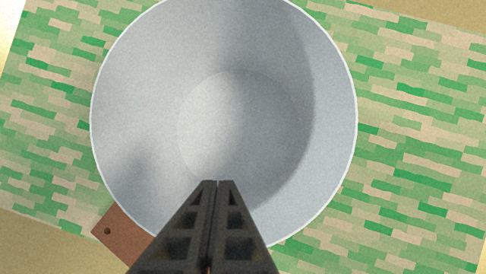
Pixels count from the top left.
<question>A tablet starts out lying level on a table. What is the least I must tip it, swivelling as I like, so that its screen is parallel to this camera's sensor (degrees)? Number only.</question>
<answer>5</answer>
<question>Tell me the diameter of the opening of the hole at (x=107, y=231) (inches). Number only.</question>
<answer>0.3</answer>
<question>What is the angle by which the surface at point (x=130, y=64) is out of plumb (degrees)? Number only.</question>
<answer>1</answer>
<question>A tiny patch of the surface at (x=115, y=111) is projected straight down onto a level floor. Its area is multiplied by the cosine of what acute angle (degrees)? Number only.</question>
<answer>89</answer>
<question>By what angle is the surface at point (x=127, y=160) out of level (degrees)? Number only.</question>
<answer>89</answer>
